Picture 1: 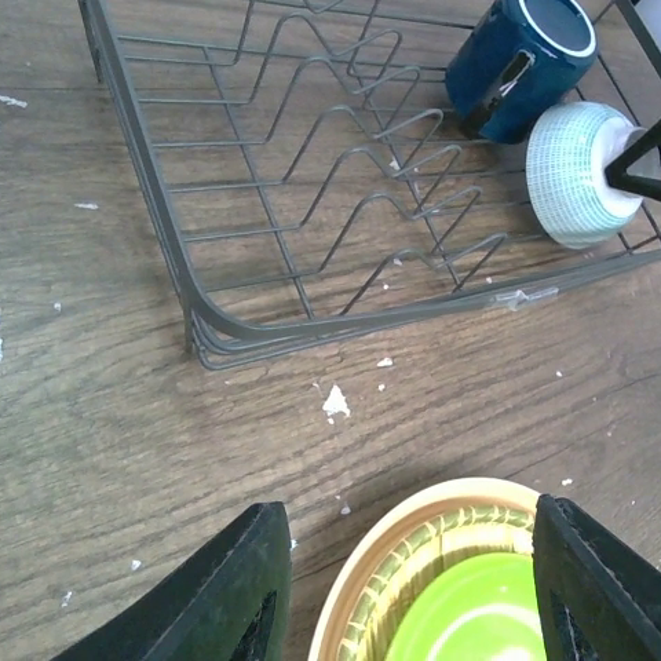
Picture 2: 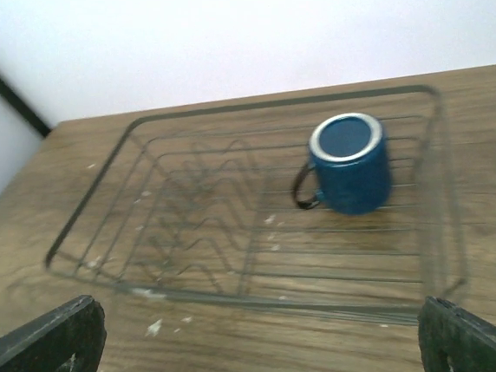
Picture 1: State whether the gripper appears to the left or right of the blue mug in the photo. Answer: left
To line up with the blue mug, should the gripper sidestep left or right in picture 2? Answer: right
